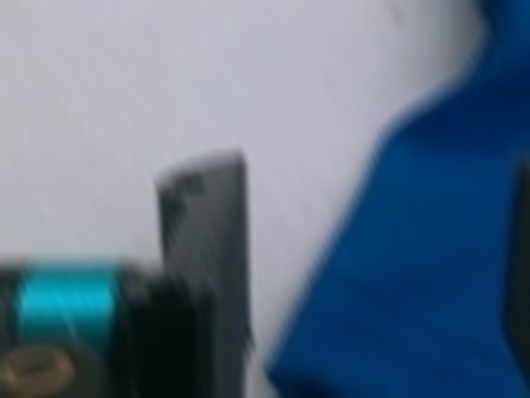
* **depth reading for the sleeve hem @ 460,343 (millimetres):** 143
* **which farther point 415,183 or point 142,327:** point 415,183
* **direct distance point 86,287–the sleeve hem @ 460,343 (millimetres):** 78
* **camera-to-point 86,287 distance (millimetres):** 84
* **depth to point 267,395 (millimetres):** 132
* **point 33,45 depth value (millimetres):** 158
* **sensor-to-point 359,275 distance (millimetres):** 146
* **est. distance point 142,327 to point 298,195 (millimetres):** 78
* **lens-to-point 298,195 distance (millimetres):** 153
